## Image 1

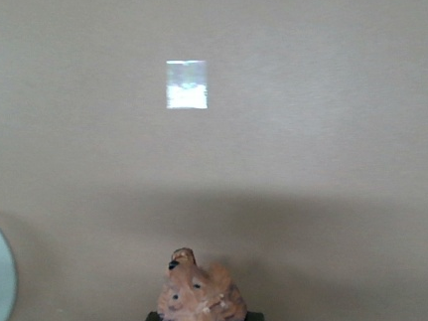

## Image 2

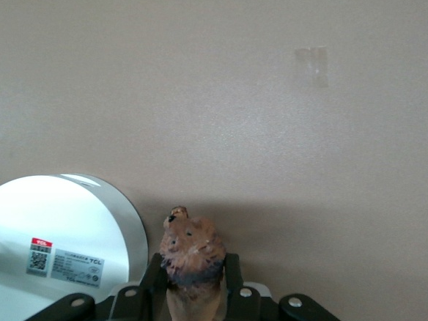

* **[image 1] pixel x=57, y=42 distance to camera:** 10.2 in
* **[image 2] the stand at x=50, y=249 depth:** 7.3 in
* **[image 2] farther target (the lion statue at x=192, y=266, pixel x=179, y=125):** pixel x=179, y=125
